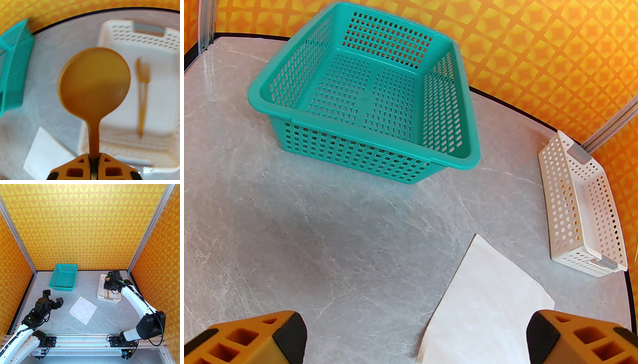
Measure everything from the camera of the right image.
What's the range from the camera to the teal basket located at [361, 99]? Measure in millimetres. I'd say 413 mm.
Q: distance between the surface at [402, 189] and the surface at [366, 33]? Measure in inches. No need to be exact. 13 in or so.
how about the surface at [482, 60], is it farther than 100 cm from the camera nope
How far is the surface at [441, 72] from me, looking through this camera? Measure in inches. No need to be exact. Roughly 17 in.
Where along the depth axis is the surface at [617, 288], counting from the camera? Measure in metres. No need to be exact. Roughly 0.46 m.
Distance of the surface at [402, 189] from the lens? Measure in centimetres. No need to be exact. The camera is 35 cm from the surface at [402, 189].
